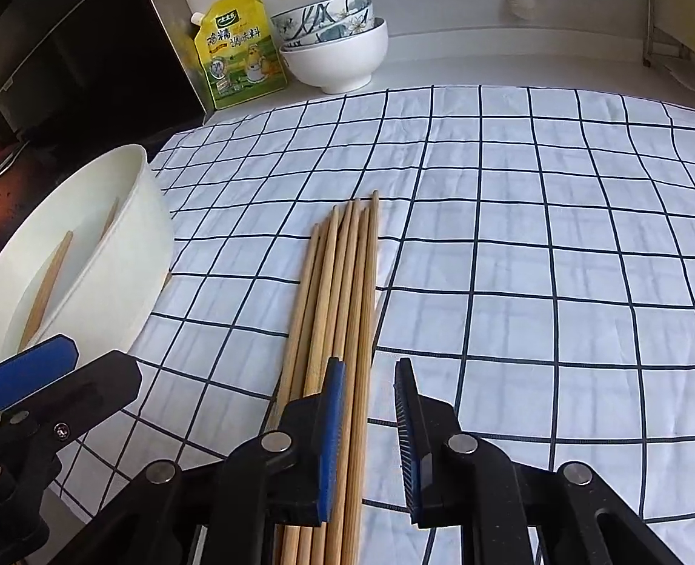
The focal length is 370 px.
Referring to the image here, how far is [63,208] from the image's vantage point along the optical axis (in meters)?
0.348

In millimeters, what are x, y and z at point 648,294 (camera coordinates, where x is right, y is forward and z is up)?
(171, 161, -6)

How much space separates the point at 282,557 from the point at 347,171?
0.275m

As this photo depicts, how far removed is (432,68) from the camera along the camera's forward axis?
42.0 cm

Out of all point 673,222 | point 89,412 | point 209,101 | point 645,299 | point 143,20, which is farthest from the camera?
point 209,101

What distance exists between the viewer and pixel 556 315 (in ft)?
0.570

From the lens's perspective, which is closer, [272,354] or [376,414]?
[376,414]

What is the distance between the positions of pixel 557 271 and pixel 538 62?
0.365 meters

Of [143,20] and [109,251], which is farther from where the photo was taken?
[143,20]

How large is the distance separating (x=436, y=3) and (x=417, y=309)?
17.22 inches

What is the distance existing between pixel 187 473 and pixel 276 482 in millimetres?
22

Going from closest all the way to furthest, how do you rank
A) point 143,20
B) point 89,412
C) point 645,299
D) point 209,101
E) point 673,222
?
1. point 89,412
2. point 645,299
3. point 673,222
4. point 143,20
5. point 209,101

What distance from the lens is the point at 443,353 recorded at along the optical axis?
181 mm

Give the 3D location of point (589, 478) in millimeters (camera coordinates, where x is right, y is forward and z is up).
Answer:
(50, 58, -41)

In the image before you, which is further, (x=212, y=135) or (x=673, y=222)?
(x=212, y=135)

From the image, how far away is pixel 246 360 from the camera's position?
210 mm

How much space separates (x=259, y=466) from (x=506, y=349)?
141mm

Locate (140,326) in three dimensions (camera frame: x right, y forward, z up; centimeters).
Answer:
(-15.1, 24.0, -3.1)

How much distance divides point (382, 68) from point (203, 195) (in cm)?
30.1

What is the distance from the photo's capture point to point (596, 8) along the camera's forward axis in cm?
31.4

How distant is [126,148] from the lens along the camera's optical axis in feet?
0.998

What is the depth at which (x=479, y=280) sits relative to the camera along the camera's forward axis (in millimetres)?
201

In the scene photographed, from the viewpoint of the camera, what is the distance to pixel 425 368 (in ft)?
0.586
